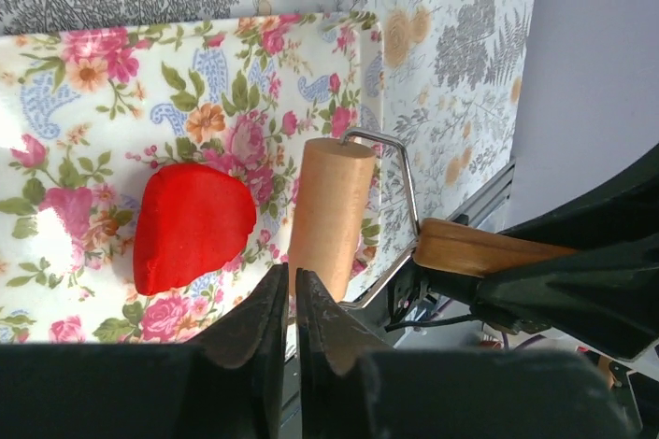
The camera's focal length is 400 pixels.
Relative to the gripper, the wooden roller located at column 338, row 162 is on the right.
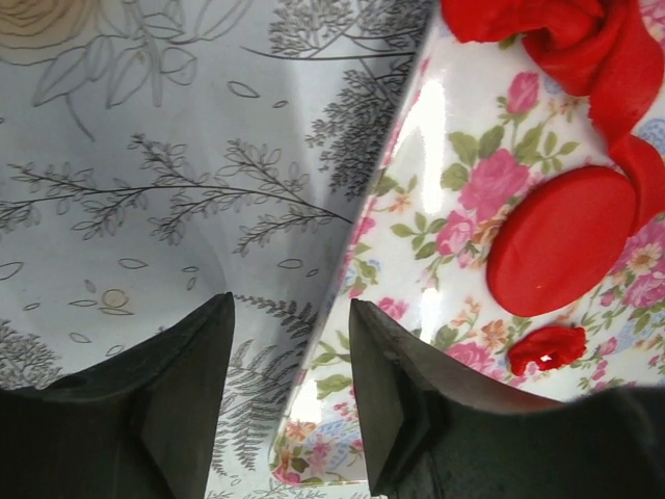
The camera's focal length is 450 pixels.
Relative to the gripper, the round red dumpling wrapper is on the right.
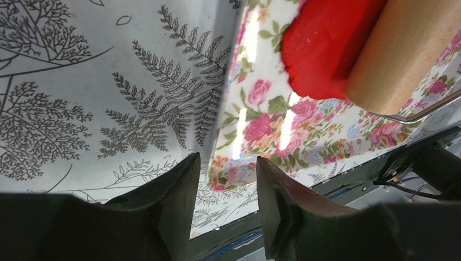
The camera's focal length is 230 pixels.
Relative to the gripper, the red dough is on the right.
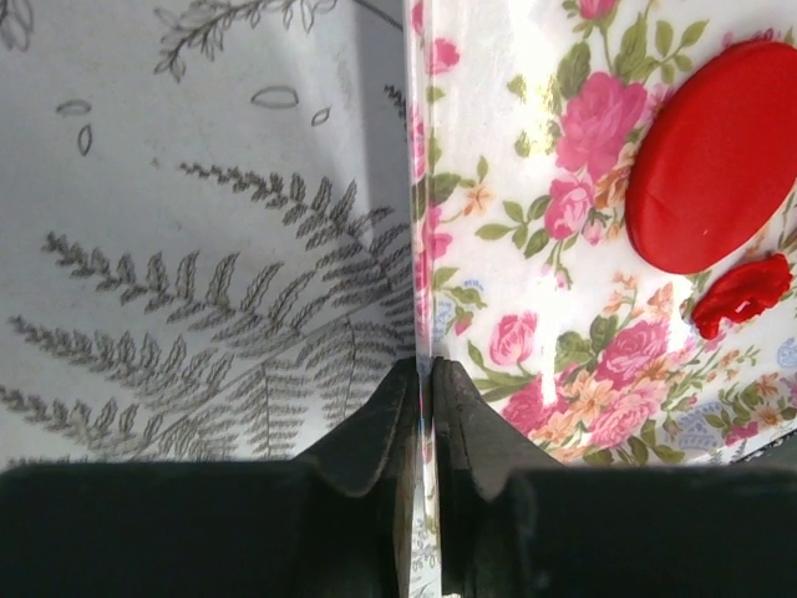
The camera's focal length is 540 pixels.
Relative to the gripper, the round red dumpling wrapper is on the right.
